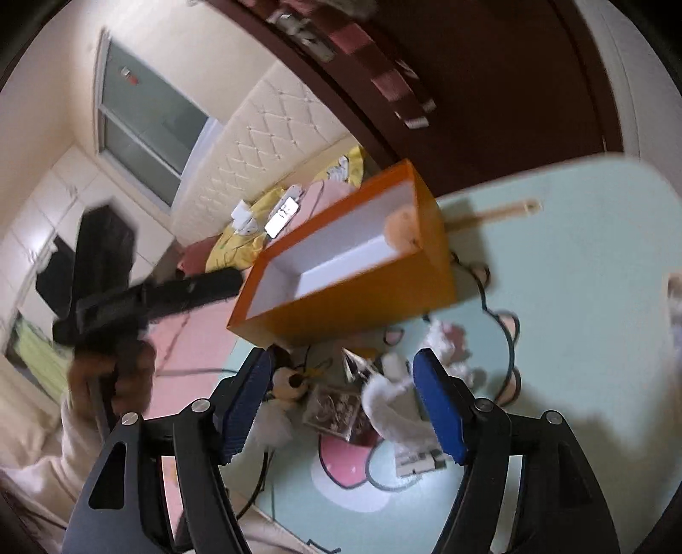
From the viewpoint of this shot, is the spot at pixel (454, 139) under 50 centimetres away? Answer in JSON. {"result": false}
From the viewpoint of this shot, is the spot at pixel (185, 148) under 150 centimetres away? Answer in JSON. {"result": true}
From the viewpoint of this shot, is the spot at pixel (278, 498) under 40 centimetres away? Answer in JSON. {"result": true}
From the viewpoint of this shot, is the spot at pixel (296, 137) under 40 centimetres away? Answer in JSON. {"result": false}
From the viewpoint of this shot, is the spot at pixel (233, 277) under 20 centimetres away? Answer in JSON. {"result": true}
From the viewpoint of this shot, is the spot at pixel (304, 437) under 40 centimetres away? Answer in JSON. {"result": true}
